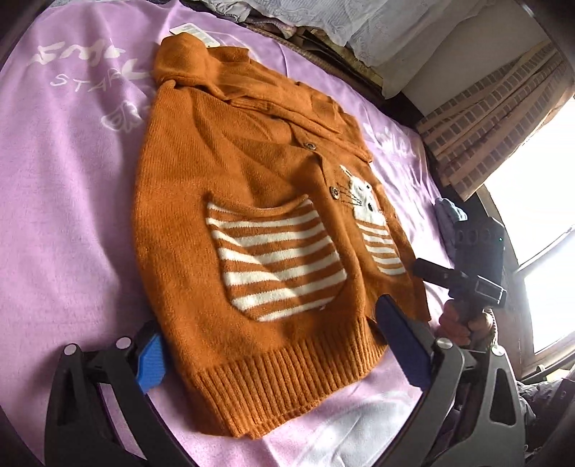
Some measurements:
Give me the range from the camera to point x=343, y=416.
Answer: 10.3 cm.
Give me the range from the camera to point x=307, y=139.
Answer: 22.0 cm.
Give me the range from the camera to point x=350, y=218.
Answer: 19.8 cm.
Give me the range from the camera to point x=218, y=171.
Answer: 13.2 cm.
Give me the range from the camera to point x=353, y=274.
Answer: 13.7 cm.
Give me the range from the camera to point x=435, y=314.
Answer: 25.7 cm.
